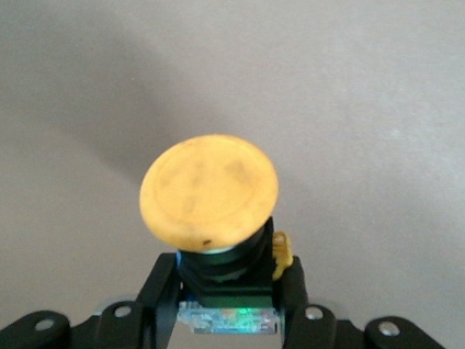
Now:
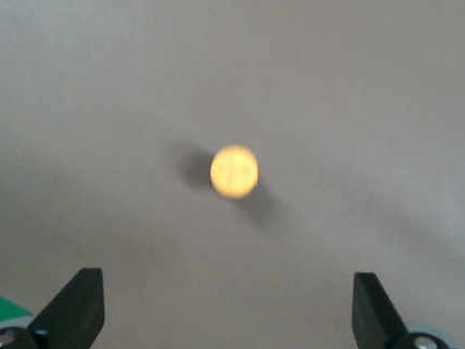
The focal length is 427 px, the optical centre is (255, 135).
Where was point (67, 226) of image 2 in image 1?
out of view
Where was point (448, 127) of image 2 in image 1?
out of view
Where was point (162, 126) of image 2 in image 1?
[158, 125]
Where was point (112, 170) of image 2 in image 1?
[70, 179]
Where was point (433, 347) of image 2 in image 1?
on the gripper
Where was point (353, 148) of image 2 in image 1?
[458, 210]
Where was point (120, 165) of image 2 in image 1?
[83, 173]
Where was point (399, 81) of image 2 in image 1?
out of view
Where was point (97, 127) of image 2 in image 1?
[48, 108]
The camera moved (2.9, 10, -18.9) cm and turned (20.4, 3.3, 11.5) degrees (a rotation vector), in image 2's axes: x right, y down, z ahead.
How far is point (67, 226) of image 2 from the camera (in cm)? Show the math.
Same point in image 1: out of view, so can't triangulate
Estimated depth ≈ 39.7 cm
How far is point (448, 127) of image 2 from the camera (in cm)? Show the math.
Same point in image 1: out of view, so can't triangulate
Estimated depth ≈ 44.8 cm
